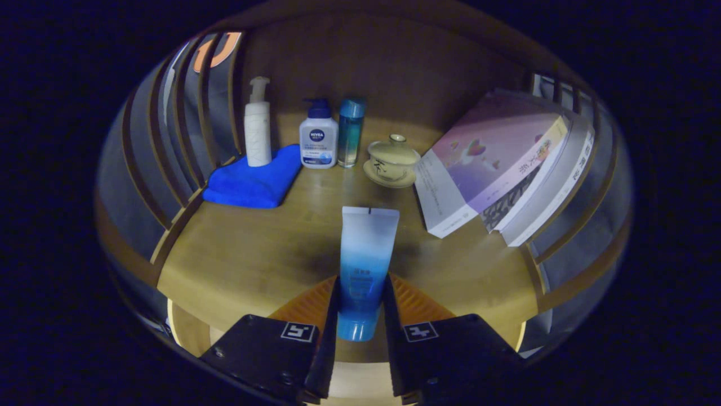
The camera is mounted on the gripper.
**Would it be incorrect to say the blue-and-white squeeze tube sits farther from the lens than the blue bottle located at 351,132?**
Yes

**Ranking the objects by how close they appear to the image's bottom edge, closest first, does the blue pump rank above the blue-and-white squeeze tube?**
No

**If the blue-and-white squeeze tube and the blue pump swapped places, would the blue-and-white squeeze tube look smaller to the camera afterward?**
Yes

